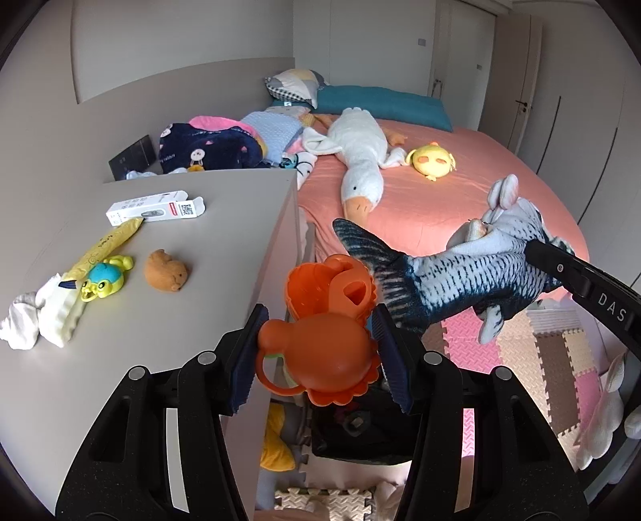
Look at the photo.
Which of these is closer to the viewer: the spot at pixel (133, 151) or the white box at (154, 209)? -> The white box at (154, 209)
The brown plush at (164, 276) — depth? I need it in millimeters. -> 189 mm
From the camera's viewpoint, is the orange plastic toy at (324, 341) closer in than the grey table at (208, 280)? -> Yes
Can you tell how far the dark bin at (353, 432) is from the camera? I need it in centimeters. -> 65.5 cm
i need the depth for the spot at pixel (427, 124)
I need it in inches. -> 61.4 in
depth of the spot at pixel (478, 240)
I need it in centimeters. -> 13.1 cm
